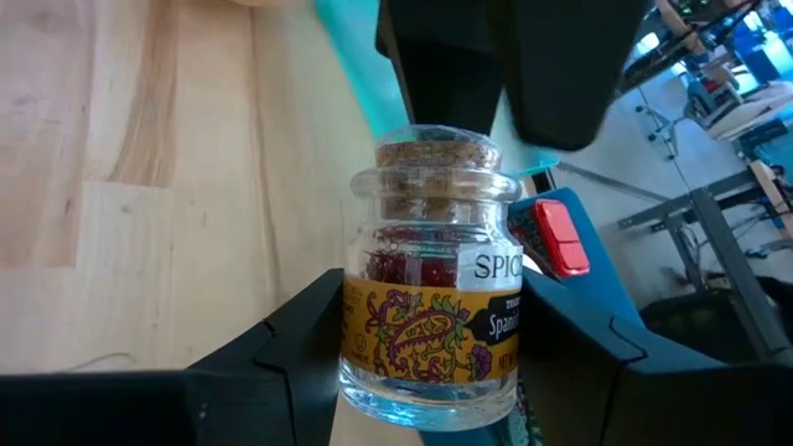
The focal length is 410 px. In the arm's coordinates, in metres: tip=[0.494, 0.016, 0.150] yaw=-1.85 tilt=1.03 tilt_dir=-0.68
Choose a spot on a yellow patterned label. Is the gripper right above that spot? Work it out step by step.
Yellow patterned label: at (425, 333)
Going straight down, the gripper lands at: (435, 289)
Error right in the image ≈ -0.018 m
Error up in the image ≈ -0.020 m
Image right, in the arm's axes = (cos(yaw), sin(yaw)) = (cos(-1.85), sin(-1.85)) = (-0.276, -0.961)
Image up, in the arm's axes = (-sin(yaw), cos(yaw)) = (0.961, -0.276)
Move = error right × image right + error up × image up = -0.018 × (-0.276, -0.961) + (-0.020) × (0.961, -0.276) = (-0.014, 0.023) m
Target = tip + move = (0.494, 0.016) + (-0.014, 0.023) = (0.480, 0.039) m
Length of the move = √((-0.014)² + 0.023²) = 0.027 m
Lined up (within 0.02 m)? 0.027 ≥ 0.02, so no
